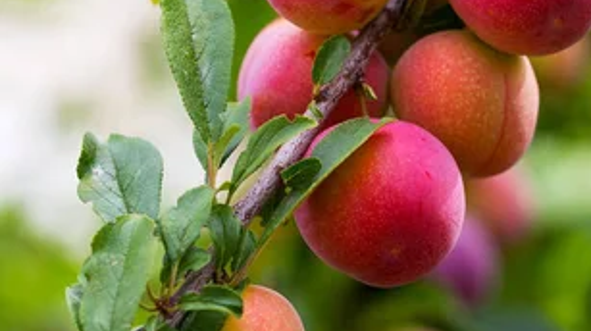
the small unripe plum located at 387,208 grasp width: 4 cm
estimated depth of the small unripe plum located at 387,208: 48 cm
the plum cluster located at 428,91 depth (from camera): 50 cm
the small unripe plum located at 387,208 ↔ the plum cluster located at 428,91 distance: 4 cm
